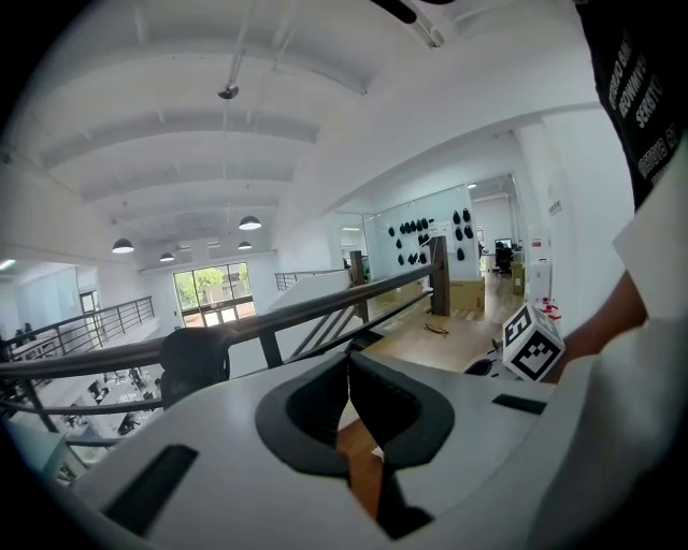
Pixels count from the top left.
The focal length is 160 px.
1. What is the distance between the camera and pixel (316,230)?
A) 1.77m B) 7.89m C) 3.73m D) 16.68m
C
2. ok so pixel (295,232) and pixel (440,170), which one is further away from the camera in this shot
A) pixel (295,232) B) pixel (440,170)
A
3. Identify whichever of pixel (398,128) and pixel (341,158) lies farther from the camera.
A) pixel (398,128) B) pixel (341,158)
B
